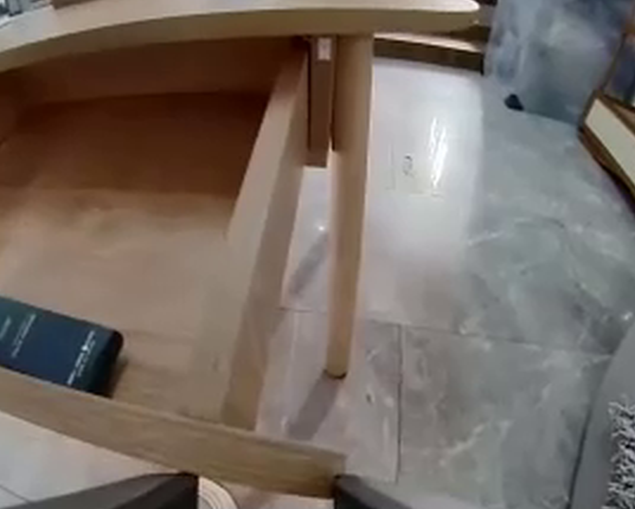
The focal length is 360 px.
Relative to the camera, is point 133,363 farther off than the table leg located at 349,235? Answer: no
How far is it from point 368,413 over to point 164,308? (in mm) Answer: 365
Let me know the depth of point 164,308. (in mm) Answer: 196
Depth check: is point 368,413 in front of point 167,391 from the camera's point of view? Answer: no
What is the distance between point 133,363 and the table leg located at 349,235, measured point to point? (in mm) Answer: 249
